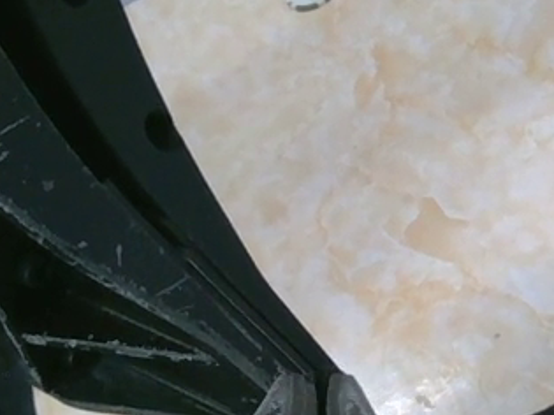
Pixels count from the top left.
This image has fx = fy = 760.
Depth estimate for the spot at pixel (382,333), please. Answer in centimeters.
Looks like 36.6 cm.
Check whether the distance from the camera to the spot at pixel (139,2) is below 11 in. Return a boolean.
false
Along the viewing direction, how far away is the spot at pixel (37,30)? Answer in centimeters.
Somewhere near 14.6 cm.
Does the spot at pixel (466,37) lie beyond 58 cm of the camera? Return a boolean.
false
